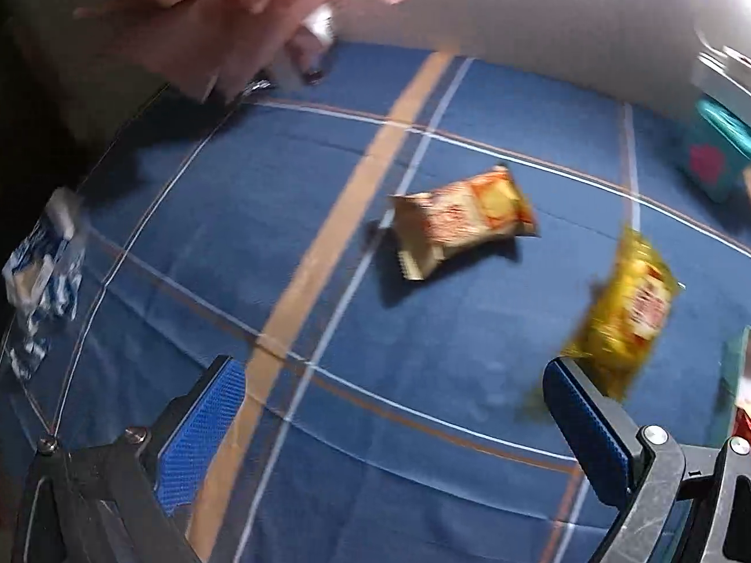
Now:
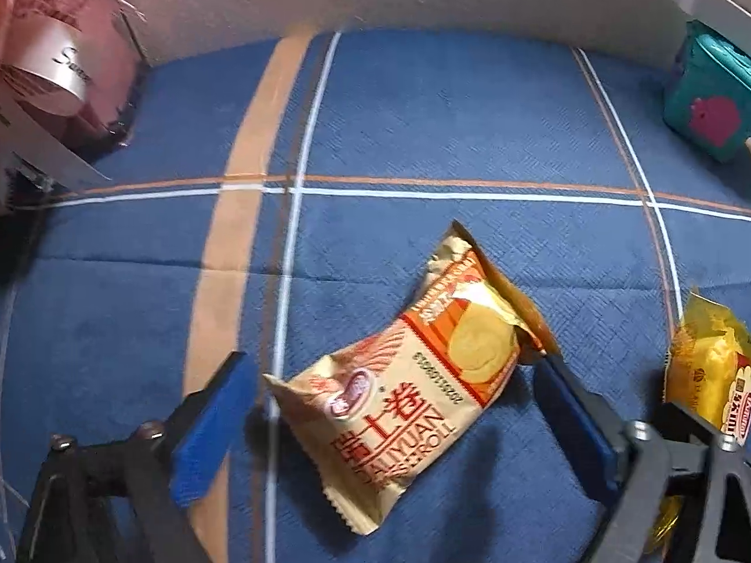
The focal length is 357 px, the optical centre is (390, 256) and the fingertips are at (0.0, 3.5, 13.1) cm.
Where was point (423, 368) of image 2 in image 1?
[467, 201]
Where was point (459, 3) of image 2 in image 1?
[547, 56]
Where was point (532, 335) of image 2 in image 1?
[524, 211]
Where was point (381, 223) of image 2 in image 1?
[467, 160]
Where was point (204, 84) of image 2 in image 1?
[378, 65]
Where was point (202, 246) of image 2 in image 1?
[365, 145]
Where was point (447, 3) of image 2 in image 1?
[540, 55]
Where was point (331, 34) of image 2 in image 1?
[465, 57]
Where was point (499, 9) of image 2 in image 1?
[573, 65]
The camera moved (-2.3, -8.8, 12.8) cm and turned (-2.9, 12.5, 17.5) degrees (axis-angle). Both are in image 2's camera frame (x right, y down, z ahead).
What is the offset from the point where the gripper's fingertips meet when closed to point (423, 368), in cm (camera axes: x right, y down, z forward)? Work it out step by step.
Same point in image 1: (467, 201)
Lens distortion: small
Corrected for the turn = (467, 201) rotated by (2.9, -12.5, -17.5) degrees = (367, 175)
Parallax in y = 175 - 368 = -193 px
Pixels from centre = 175 - 256 = -81 px
Depth = (focal length * move down - pixels from centre * move ahead) / parallax = (357 * (-8.8) - (-81) * 12.8) / (-193) = (-3141.6 - (-1036.8)) / (-193) = -2104.8 / (-193) = 10.9 cm
Right of the camera = (x - centre x) * depth / focal length = (423 - 390) * 10.9 / 357 = 1.0 cm
Down from the camera = (y - centre y) * depth / focal length = (368 - 256) * 10.9 / 357 = 3.4 cm
From the fingertips = (right, down, depth) - fingertips = (1.0, 3.4, 10.9) - (0.0, 3.5, 13.1) = (1.0, -0.1, -2.2) cm
Between the fingers? yes
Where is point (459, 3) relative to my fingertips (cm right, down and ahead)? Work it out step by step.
Same point in image 1: (547, 56)
Lens distortion: too large to triangulate
Depth by eye: about 21.3 cm
Right of the camera: about 5.1 cm
Down from the camera: about -18.9 cm
From the fingertips = (right, down, depth) - fingertips = (5.1, -18.9, 21.3) - (0.0, 3.5, 13.1) = (5.1, -22.4, 8.2) cm
Between the fingers? no
